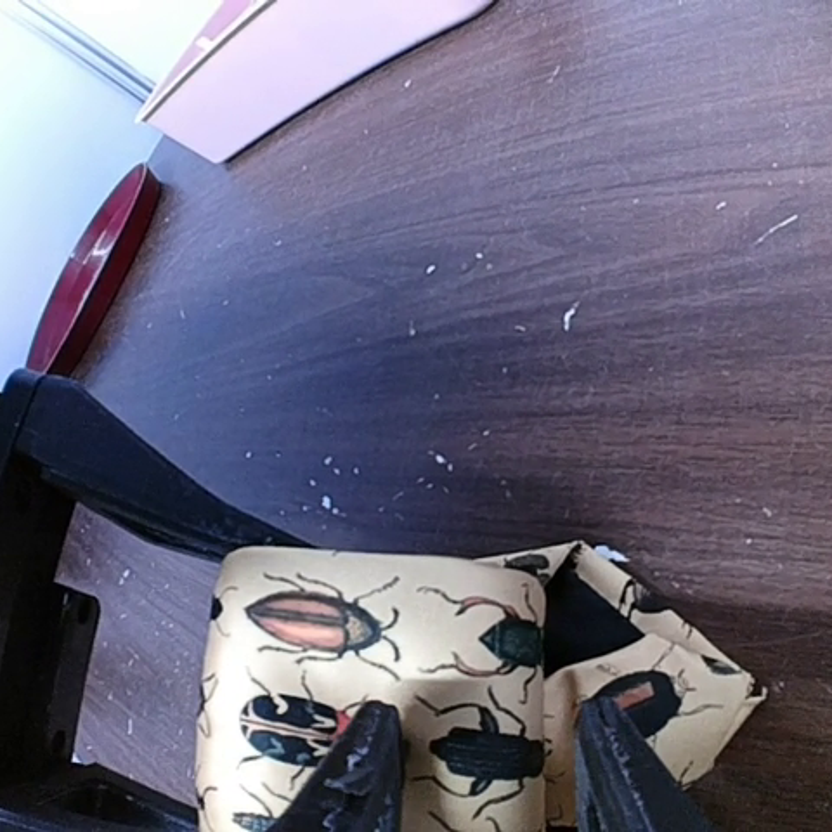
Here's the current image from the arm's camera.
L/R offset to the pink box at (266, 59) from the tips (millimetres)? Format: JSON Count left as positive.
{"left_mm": 136}

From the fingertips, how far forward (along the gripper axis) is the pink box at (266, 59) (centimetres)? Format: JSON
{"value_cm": 31.0}

